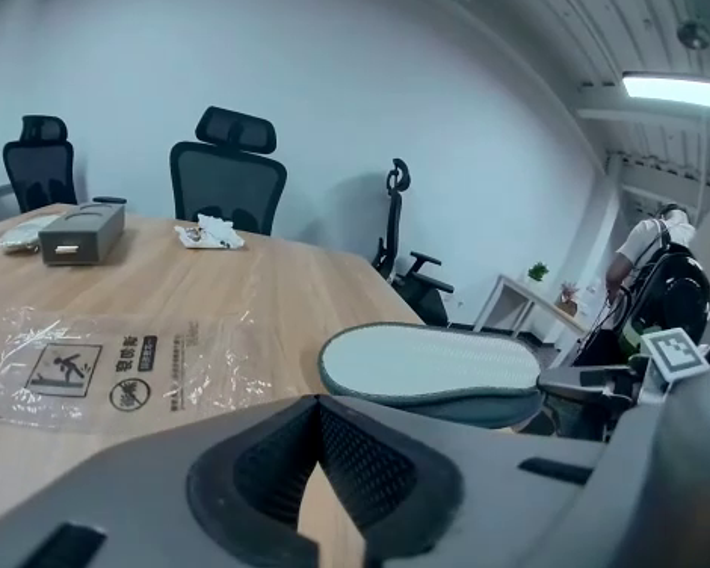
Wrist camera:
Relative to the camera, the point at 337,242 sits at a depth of 1.6m.
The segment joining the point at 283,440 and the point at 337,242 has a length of 1.6m.
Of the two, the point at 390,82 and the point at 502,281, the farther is the point at 502,281.
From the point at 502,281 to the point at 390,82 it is 2.1m.
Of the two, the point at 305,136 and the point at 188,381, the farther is the point at 305,136.
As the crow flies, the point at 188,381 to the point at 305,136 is 1.5m.
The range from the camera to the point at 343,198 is 1.5m.
